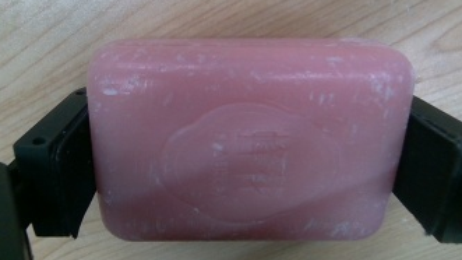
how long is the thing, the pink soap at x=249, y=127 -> Roughly 7.4 centimetres.
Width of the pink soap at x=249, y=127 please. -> Roughly 5.1 centimetres.
